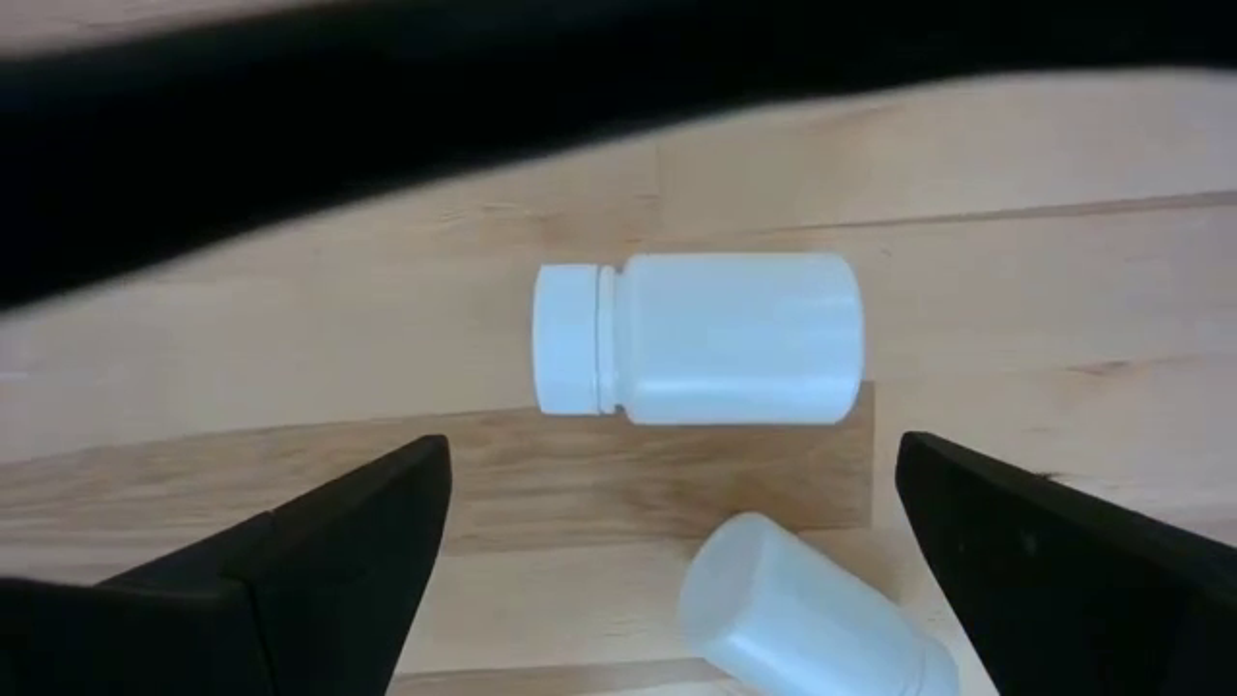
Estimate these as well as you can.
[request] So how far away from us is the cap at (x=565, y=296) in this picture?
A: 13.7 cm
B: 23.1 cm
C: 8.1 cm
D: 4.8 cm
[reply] A: 13.7 cm
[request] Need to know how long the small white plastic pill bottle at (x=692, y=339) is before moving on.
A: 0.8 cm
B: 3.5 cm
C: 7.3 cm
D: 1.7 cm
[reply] C: 7.3 cm
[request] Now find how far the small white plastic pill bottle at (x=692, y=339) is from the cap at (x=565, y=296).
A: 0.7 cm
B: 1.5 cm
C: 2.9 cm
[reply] C: 2.9 cm
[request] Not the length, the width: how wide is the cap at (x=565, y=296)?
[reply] 1.5 cm.
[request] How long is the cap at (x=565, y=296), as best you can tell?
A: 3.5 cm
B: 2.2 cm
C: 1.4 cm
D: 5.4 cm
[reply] A: 3.5 cm
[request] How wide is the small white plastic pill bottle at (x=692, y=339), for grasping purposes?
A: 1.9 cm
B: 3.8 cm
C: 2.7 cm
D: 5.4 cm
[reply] B: 3.8 cm
